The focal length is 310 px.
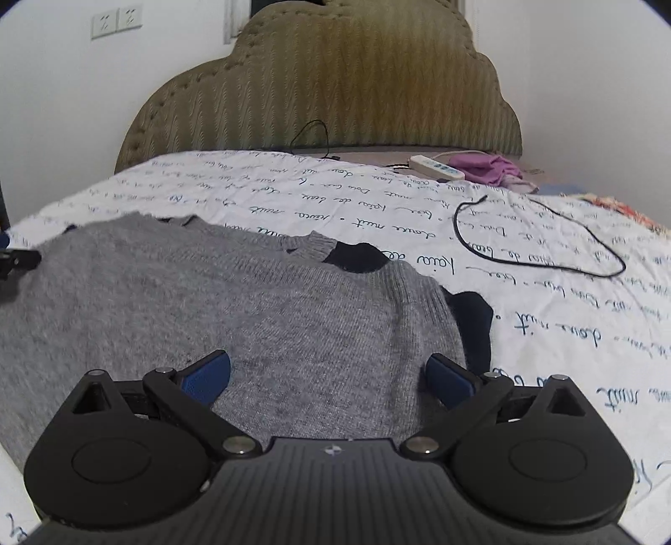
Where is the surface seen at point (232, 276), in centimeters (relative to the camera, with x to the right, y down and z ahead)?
(-7.6, -0.3, 23.1)

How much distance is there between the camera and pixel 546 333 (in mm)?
199

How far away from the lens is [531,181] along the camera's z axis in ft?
3.35

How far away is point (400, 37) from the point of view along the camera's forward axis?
946 mm

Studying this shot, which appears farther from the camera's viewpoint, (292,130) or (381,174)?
(292,130)

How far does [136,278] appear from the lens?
0.689 ft

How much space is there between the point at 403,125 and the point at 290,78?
1.736 ft

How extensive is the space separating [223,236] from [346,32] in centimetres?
101.4

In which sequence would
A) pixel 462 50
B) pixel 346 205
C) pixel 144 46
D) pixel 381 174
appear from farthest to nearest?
pixel 462 50 > pixel 144 46 > pixel 381 174 > pixel 346 205

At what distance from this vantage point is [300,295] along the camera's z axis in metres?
0.20

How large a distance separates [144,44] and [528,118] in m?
2.10

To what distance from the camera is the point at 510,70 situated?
1.32 metres

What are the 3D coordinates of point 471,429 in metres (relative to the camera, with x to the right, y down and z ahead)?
(0.032, 0.035, 0.062)

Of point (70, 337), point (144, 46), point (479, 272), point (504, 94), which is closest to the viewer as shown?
point (70, 337)

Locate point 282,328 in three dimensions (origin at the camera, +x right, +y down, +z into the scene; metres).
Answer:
(-0.029, 0.028, 0.176)

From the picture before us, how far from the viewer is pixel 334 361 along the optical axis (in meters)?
0.15

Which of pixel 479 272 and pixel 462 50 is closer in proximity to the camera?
pixel 479 272

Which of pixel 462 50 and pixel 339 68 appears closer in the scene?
pixel 339 68

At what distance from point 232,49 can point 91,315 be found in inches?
37.99

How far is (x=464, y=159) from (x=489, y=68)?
93.5 cm

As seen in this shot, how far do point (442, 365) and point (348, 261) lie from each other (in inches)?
6.27

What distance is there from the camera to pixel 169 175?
53.8 centimetres

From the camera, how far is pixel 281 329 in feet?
0.57
